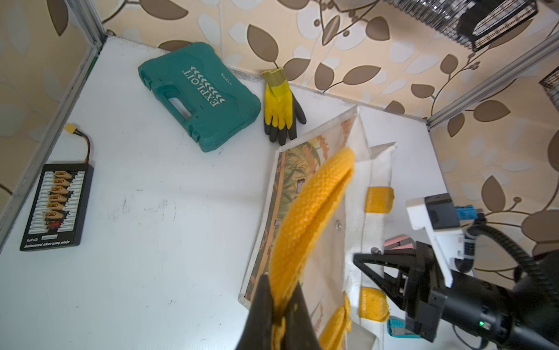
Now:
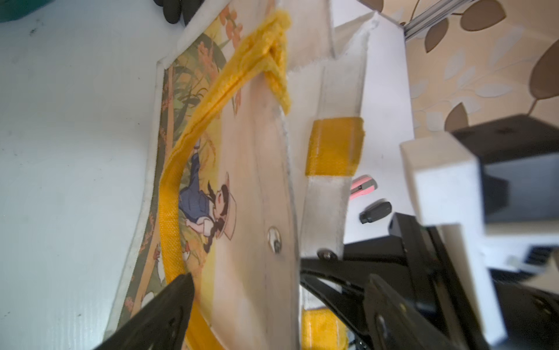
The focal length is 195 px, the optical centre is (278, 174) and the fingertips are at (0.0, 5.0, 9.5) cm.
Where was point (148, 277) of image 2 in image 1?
[264, 264]
